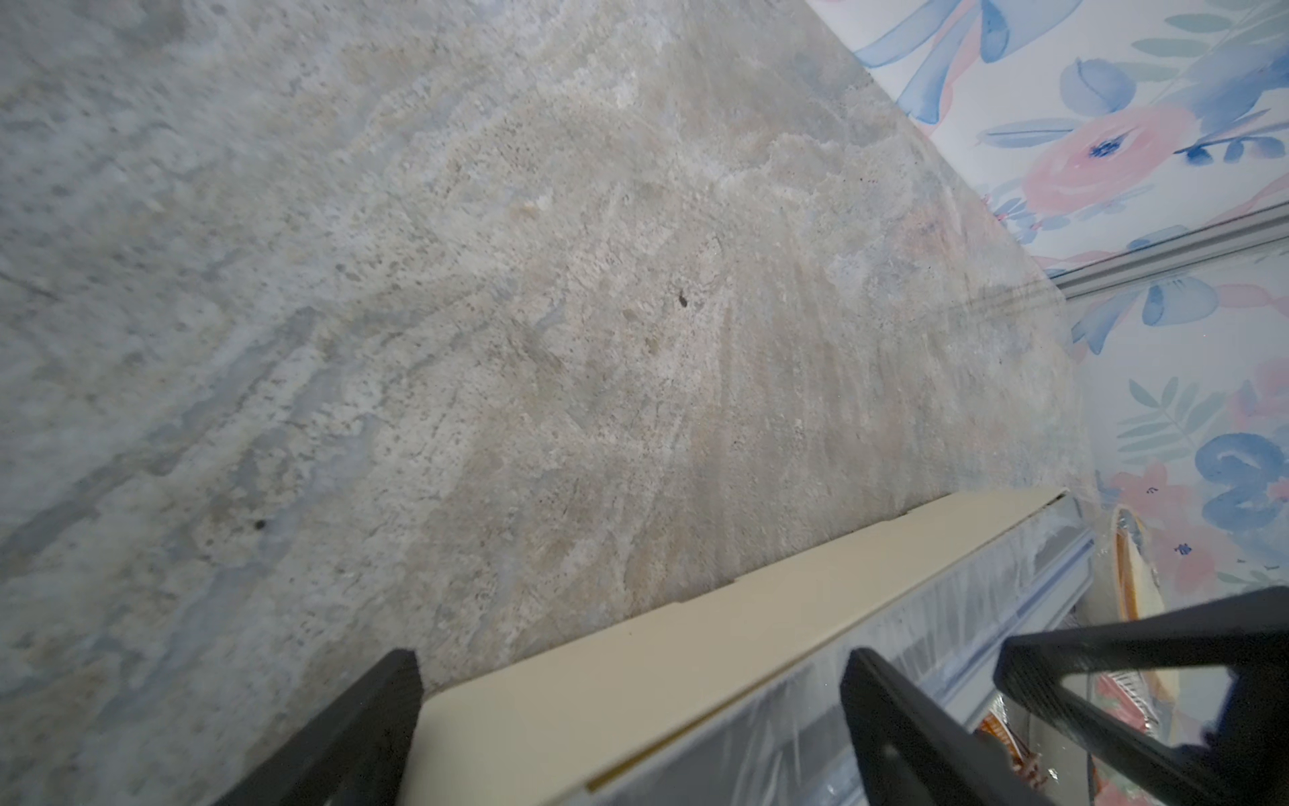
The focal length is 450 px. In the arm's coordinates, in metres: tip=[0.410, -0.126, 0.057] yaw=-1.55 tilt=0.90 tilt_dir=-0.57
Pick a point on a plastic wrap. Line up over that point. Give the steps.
Plastic wrap: at (767, 751)
Going straight down, the gripper lands at: (551, 629)
Error right in the image ≈ 0.023 m
Error up in the image ≈ -0.015 m
Image right, in the arm's axes = (cos(yaw), sin(yaw)) = (cos(-1.55), sin(-1.55)) = (0.021, -1.000)
Image up, in the arm's axes = (-sin(yaw), cos(yaw)) = (1.000, 0.021)
Move = error right × image right + error up × image up = 0.023 × (0.021, -1.000) + (-0.015) × (1.000, 0.021) = (-0.015, -0.023) m
New position = tip + move = (0.410, -0.126) + (-0.015, -0.023) = (0.395, -0.149) m
Length of the move = √((-0.015)² + (-0.023)²) = 0.027 m
Lined up before the move (within 0.02 m)? 0.027 ≥ 0.02, so no
